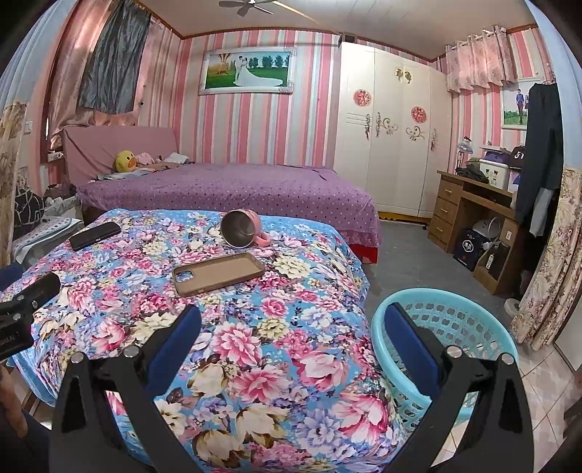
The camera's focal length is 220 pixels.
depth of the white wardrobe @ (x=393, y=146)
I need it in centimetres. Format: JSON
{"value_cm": 227.1}
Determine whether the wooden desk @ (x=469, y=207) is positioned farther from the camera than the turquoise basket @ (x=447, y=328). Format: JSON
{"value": true}
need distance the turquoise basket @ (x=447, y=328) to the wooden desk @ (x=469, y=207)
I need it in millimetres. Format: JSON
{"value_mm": 1907}
